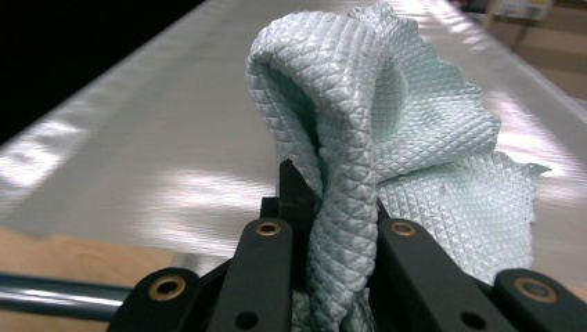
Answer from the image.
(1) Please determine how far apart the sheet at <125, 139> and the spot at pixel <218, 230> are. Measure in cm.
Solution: Around 24.5cm, point to point.
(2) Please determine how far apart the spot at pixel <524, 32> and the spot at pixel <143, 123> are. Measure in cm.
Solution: Around 147.6cm, point to point.
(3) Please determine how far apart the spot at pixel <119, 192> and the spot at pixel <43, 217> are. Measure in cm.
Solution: Around 8.2cm, point to point.
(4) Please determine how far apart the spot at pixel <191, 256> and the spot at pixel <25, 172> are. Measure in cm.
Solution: Around 28.2cm, point to point.
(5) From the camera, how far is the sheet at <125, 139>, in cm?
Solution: The sheet at <125, 139> sits about 46.3cm away.
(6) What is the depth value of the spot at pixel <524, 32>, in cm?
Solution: Around 122.2cm.
